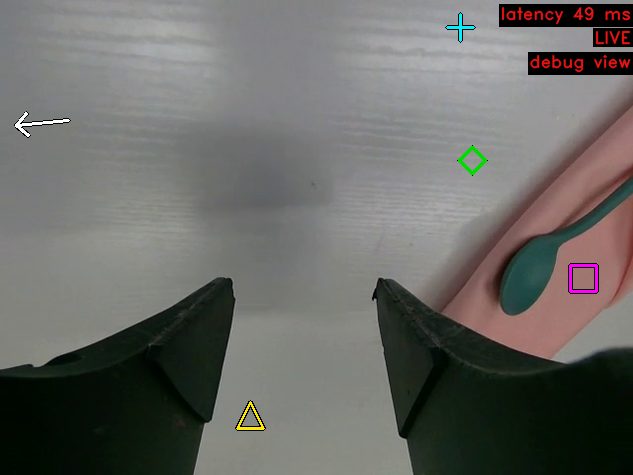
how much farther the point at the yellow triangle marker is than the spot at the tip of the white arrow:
0.091 m
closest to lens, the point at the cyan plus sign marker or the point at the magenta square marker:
the point at the cyan plus sign marker
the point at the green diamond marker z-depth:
0.186 m
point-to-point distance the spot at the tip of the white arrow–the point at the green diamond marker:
0.194 m
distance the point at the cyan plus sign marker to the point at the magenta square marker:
0.156 m
